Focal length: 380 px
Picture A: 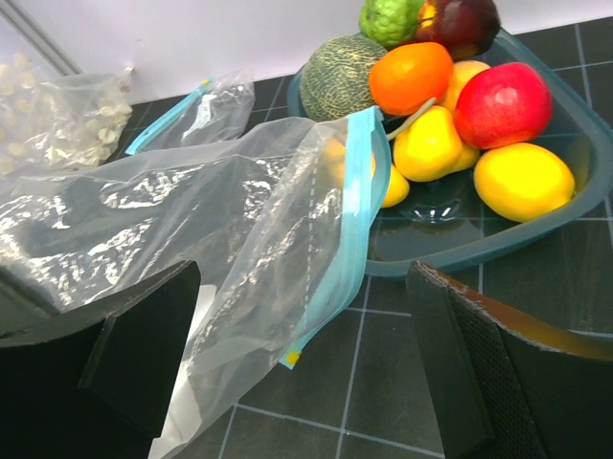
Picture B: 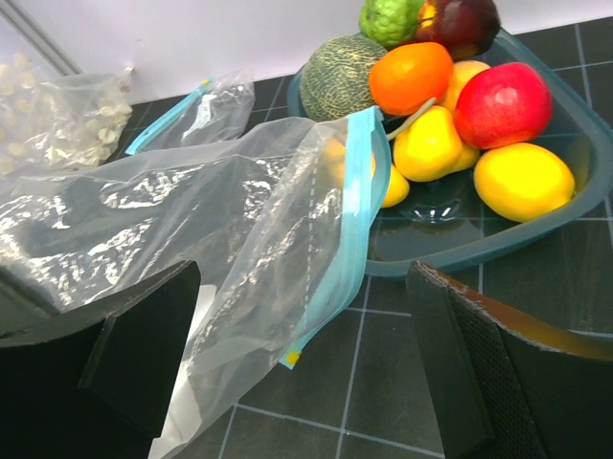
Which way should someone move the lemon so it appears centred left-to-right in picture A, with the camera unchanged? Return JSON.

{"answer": "left"}

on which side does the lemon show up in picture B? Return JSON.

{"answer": "right"}

